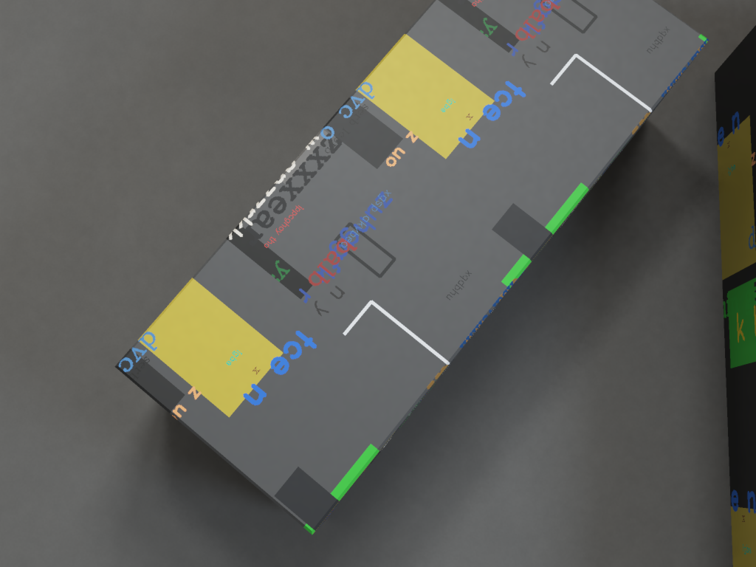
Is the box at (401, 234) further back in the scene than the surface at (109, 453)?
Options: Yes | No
No
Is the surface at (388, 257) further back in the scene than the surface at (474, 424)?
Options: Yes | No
No
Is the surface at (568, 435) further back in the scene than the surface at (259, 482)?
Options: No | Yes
Yes
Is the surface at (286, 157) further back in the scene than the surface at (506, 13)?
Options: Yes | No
Yes
